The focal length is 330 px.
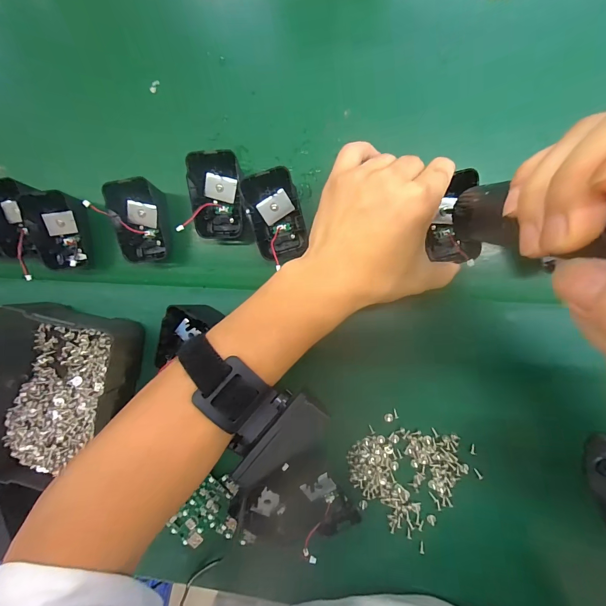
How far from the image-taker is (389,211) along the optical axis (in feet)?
0.632

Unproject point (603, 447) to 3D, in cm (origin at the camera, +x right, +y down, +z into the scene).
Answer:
(15.4, 7.4, 16.7)

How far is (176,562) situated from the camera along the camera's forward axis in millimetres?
318

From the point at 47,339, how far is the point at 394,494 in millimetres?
358

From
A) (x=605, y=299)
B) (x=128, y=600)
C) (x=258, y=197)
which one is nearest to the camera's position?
(x=605, y=299)

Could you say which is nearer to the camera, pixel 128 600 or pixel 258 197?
pixel 128 600

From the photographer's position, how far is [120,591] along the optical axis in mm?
166

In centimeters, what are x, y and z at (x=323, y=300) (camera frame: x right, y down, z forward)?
(1.3, -0.2, 20.2)

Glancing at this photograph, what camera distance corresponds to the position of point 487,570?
296mm

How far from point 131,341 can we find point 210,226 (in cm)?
12.4

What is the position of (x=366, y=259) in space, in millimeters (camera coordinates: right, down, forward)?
(39, -27, 201)

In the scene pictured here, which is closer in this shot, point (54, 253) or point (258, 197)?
point (258, 197)

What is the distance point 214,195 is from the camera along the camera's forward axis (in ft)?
0.937

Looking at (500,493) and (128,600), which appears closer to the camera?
(128,600)

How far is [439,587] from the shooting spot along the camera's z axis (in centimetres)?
29.8

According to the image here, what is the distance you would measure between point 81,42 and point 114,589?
0.998 meters

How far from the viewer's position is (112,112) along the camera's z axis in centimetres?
80.0

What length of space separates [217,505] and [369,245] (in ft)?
0.916

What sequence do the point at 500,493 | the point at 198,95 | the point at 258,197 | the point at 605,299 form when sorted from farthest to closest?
the point at 198,95, the point at 500,493, the point at 258,197, the point at 605,299

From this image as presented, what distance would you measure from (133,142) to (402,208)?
0.909 metres

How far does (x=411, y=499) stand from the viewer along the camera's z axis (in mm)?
285

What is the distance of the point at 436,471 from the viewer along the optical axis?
11.00 inches

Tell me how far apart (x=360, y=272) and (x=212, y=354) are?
0.339 feet
